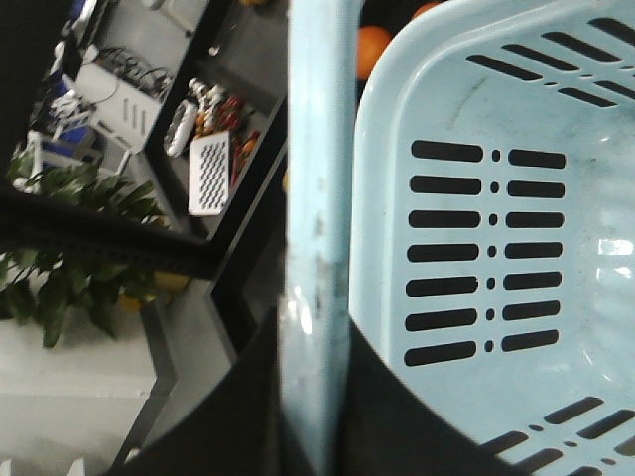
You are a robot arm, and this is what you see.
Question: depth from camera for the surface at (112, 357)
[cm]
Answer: Approx. 234 cm.

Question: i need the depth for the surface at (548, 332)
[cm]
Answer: Approx. 28 cm.

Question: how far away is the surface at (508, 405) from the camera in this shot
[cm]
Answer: Approx. 25 cm.

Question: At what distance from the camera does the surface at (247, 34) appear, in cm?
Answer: Approx. 142 cm.

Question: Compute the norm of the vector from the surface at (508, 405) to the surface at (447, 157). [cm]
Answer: Approx. 13 cm.

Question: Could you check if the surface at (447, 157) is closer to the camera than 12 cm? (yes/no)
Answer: No.

